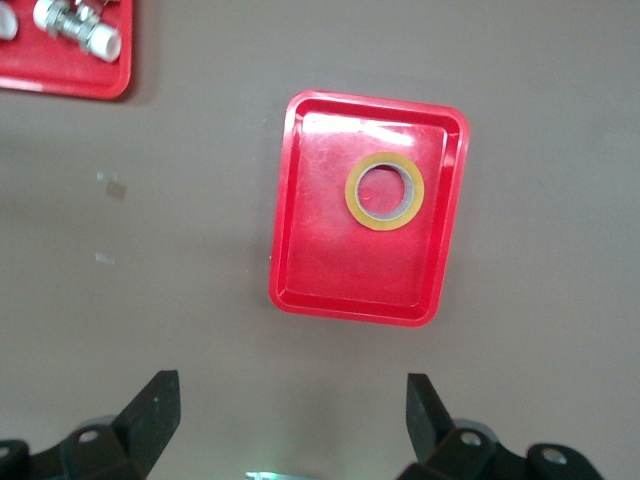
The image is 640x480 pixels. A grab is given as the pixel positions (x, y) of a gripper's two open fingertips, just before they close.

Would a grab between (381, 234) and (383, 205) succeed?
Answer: Yes

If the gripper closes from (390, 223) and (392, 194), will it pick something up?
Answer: No

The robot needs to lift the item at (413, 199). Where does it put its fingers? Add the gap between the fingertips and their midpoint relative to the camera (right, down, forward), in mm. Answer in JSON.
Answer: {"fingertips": [[388, 175], [399, 148]], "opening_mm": 43, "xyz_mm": [108, -120, 581]}

